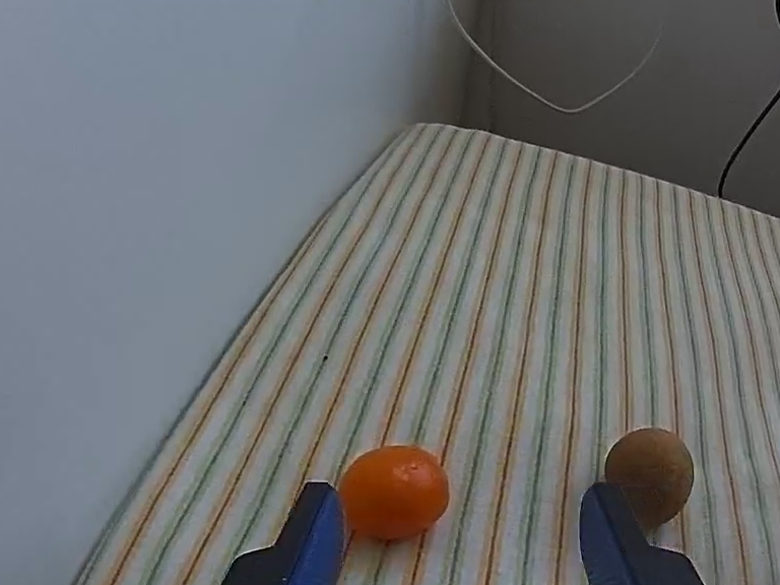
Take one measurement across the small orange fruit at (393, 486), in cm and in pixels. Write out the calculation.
Real size ≈ 2.4 cm
Edges: (384, 446), (407, 541)
Size in the image = √((407 - 384)² + (541 - 446)²) = 98 px
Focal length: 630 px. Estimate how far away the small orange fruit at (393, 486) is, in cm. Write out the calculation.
Distance = focal length · real size / size in the image = 630 · 2.4 / 98 = 15.4 cm
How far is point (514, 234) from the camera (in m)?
0.258
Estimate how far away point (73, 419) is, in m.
0.120
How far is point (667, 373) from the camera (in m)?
0.212
